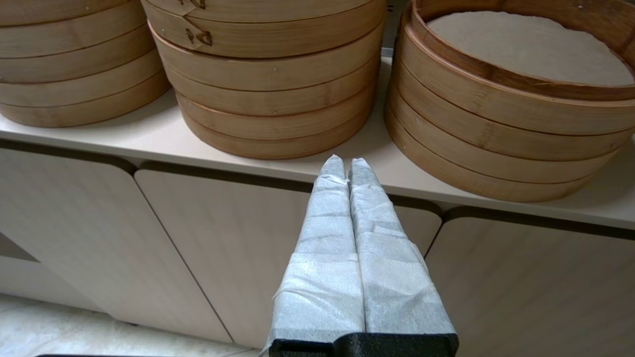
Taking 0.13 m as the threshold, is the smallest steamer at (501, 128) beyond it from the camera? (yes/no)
Yes.
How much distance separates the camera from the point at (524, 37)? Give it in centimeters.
39.5 cm.
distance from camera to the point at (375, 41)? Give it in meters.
0.367 m.
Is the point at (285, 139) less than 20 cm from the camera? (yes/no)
No.
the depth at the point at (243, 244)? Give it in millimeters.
569 mm.
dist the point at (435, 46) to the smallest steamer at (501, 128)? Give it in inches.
3.9 in.
